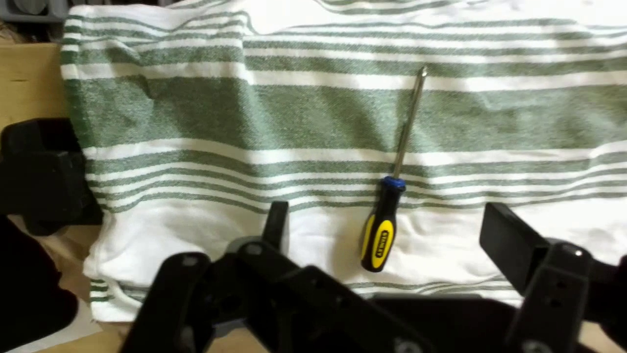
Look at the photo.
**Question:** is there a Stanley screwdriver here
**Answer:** Yep.

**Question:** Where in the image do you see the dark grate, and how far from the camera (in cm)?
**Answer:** This image doesn't seem to have a dark grate in it.

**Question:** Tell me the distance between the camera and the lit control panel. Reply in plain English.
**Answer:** I can't see the lit control panel here.

